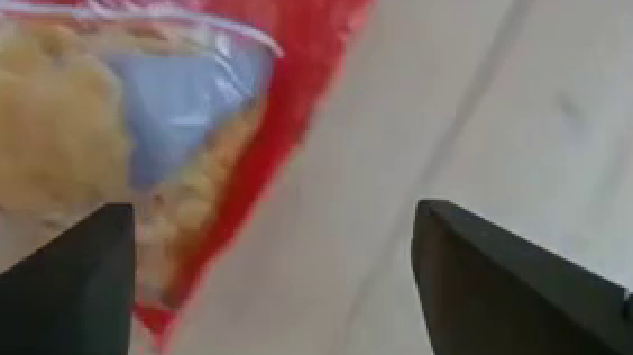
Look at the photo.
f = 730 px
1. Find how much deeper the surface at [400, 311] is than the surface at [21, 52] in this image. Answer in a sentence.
From the viewpoint, the surface at [400, 311] is farther than the surface at [21, 52] by approximately 2.7 in.
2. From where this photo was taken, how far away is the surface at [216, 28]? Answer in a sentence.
The image puts the surface at [216, 28] at a depth of 5.0 in.
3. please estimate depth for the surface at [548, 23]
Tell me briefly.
The depth of the surface at [548, 23] is 7.6 in.
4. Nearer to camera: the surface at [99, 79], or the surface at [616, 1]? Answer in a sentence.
Between the surface at [99, 79] and the surface at [616, 1], the one closer to the camera is the surface at [99, 79].
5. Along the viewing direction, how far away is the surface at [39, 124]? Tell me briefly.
The surface at [39, 124] sits 4.3 in from the camera.
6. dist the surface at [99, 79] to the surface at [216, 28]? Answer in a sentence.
The actual distance between the surface at [99, 79] and the surface at [216, 28] is close to 0.9 in.
